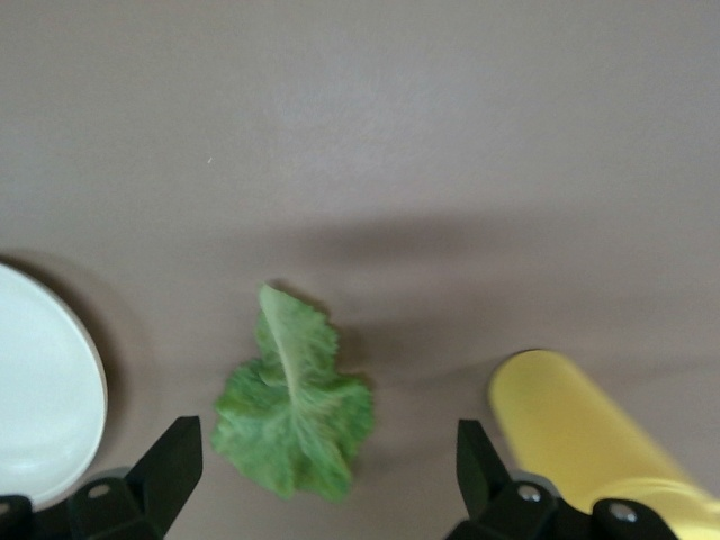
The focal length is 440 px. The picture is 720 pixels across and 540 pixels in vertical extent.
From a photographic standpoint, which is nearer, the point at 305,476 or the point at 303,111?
the point at 303,111

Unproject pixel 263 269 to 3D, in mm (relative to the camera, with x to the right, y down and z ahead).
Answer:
(-70, -2, 309)

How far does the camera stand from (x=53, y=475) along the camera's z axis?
13.19 inches

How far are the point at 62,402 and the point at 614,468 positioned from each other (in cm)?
37.0

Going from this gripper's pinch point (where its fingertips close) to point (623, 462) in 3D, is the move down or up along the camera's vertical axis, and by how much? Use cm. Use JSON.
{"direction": "down", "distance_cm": 2.4}

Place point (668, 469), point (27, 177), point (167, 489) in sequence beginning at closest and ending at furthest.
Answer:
point (167, 489) → point (668, 469) → point (27, 177)

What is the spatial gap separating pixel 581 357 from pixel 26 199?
41.1 cm

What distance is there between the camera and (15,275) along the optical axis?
0.980 ft

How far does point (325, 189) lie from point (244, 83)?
0.282 ft

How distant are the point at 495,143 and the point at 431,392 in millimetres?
181

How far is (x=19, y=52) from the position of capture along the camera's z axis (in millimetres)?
286

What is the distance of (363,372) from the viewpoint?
12.69 inches

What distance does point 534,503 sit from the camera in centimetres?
10.0

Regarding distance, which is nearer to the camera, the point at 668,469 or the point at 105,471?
the point at 668,469

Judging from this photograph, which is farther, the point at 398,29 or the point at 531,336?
the point at 531,336

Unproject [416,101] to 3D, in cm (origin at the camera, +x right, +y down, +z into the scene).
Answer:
(3.5, -11.0, 28.0)

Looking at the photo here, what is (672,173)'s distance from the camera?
28.1 centimetres

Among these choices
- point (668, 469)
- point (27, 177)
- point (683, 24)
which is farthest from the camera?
point (27, 177)

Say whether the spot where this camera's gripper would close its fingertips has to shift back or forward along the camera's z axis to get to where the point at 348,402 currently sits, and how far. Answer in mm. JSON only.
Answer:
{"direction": "forward", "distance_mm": 151}

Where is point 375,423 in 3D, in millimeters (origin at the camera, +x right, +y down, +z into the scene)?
(9, 115, 330)

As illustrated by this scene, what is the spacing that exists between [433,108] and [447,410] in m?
0.214

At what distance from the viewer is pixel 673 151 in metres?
0.278

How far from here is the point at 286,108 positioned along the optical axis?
0.934 ft

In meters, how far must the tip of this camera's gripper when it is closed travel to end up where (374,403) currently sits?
0.169

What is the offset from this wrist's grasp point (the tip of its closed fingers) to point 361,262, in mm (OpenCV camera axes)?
(10, -66, 140)

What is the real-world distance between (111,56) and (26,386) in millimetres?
252

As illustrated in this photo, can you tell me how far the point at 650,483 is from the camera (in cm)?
17.6
